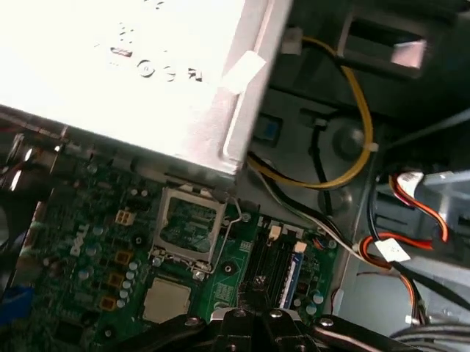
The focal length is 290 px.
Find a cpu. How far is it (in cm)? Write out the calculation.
Location: (167, 299)
Edge pixels: (146, 297), (188, 308)
Apparent size = √((188 − 146)² + (308 − 297)²) = 43 px
Actual size ≈ 3.4 cm
Depth = focal length × actual size ÷ apparent size = 290 × 3.4 ÷ 43 = 22.9 cm
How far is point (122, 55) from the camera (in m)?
0.10
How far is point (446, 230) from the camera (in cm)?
16.0
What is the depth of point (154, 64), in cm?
10.0
